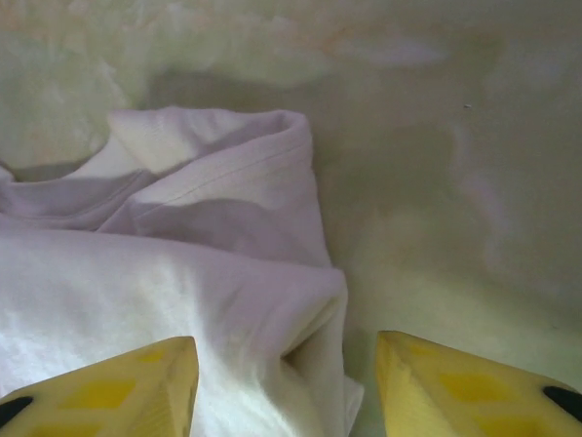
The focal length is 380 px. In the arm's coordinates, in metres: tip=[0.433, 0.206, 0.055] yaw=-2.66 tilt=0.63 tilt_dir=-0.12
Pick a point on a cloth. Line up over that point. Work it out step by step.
Cloth: at (185, 231)
Going straight down, the gripper lands at: (285, 352)
Error right in the picture ≈ -0.051 m
Error up in the picture ≈ 0.023 m
Picture right, in the arm's axes = (cos(yaw), sin(yaw)) = (cos(-2.66), sin(-2.66)) = (-0.886, -0.463)
Picture up, in the arm's axes = (-sin(yaw), cos(yaw)) = (0.463, -0.886)
Move = error right · picture right + error up · picture up = -0.051 · (-0.886, -0.463) + 0.023 · (0.463, -0.886) = (0.056, 0.003) m
Target = tip + move = (0.433, 0.206) + (0.056, 0.003) = (0.489, 0.209) m
Distance to move = √(0.056² + 0.003²) = 0.056 m
Lined up before moving (within 0.02 m)? 0.056 ≥ 0.02, so no
